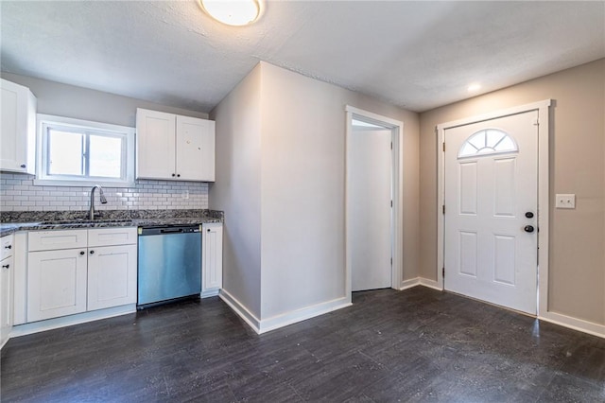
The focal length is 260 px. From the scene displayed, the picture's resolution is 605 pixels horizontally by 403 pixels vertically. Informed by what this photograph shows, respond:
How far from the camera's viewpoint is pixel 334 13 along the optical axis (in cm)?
173

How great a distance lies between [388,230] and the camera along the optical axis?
3.44 metres

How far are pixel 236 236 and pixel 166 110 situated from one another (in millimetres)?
1956

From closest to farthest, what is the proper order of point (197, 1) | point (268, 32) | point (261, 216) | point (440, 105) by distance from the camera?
1. point (197, 1)
2. point (268, 32)
3. point (261, 216)
4. point (440, 105)

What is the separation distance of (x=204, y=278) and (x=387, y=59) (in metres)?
2.93

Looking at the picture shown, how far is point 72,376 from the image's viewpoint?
1.69 m

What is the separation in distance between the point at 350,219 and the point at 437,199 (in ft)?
4.43

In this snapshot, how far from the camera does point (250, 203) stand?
250 cm

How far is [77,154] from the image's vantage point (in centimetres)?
296

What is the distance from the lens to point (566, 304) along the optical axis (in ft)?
7.91

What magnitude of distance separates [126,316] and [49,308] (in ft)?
1.93

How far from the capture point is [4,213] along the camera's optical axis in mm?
2543

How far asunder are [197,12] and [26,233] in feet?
7.44

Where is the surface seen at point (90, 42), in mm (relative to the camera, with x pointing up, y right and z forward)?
(1241, -1653, 2049)

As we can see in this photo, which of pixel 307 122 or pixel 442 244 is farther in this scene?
pixel 442 244

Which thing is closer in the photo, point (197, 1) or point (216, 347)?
point (197, 1)

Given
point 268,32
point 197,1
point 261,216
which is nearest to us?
point 197,1

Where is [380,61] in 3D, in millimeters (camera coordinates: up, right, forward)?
(1230, 683, 2305)

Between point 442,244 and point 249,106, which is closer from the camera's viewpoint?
point 249,106

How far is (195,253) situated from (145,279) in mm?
538

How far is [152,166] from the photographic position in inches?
121

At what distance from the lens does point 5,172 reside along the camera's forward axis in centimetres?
254

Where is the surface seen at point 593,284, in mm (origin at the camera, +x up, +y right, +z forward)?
(-717, 2520, 2279)
